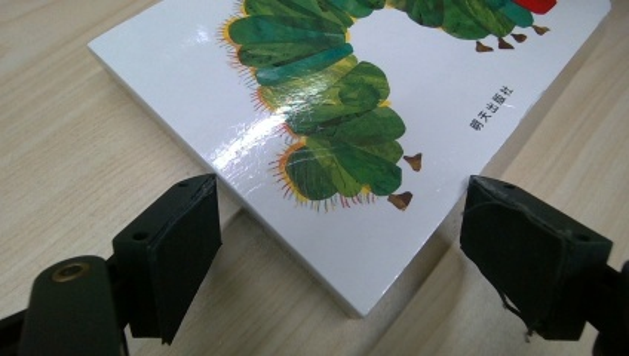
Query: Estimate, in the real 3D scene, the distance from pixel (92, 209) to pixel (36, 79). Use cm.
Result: 6.5 centimeters
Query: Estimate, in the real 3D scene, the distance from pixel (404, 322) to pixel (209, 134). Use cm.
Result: 8.1 centimeters
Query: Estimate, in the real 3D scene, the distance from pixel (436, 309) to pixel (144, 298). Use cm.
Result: 8.3 centimeters
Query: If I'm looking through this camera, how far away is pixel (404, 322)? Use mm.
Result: 98 millimeters
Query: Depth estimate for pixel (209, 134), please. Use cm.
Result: 9.4 centimeters
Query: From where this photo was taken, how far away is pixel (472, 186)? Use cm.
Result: 8.9 centimeters
